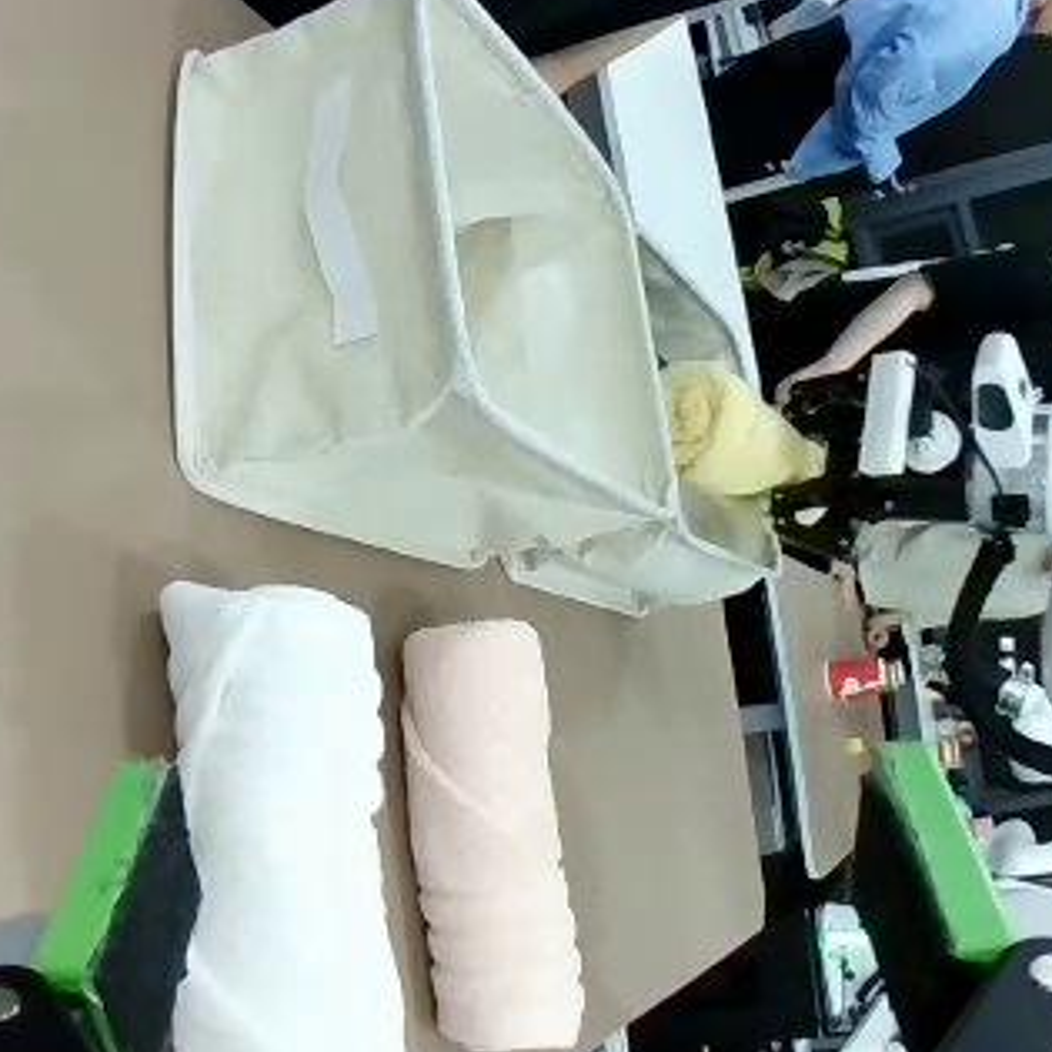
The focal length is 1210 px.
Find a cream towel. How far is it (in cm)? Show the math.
Pixel: (485, 833)
Edges: (409, 848), (558, 830)
Size in the image = sqrt((558 - 409)^2 + (848 - 830)^2) = 150 px
Physical size ≈ 7.4 cm
Distance from the camera = focal length * physical size / size in the image = 1210 * 7.4 / 150 = 59.7 cm
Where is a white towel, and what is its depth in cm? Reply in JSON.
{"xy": [282, 866], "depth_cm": 38.8}
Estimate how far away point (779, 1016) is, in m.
1.838
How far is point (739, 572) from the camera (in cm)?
88.3
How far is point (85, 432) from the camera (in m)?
0.437
